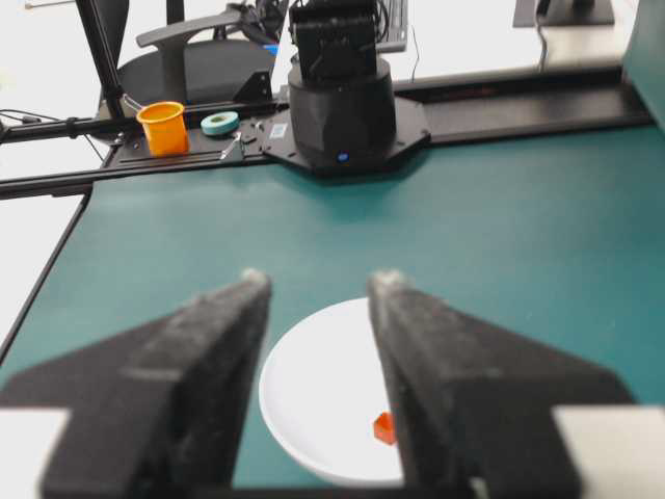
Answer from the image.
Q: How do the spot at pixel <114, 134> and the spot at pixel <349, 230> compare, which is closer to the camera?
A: the spot at pixel <349, 230>
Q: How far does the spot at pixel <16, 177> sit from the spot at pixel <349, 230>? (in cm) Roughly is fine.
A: 45 centimetres
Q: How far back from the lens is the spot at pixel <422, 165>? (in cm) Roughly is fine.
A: 77 centimetres
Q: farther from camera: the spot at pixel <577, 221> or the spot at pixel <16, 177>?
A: the spot at pixel <16, 177>
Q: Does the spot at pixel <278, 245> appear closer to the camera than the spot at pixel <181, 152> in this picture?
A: yes
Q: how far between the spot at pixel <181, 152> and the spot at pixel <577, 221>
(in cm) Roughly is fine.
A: 47 centimetres
